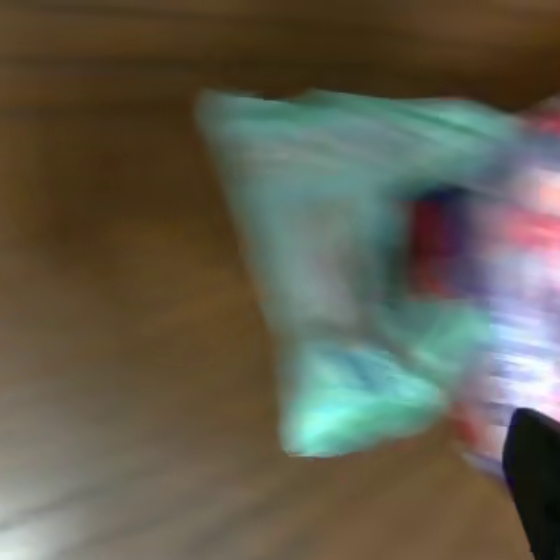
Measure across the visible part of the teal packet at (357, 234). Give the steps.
Physical size ≈ 13.3 cm
Edges: (357, 96), (357, 449)
Size in pixels = 449 − 96 = 353 px
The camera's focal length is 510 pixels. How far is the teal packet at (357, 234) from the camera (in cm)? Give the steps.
Distance = focal length × physical size / size in pixels = 510 × 13.3 / 353 = 19.2 cm
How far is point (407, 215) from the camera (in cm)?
19.4
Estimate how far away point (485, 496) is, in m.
0.208
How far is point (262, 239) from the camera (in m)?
0.183
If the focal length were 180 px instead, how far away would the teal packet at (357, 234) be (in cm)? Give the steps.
Distance = focal length × physical size / size in pixels = 180 × 13.3 / 353 = 6.8 cm
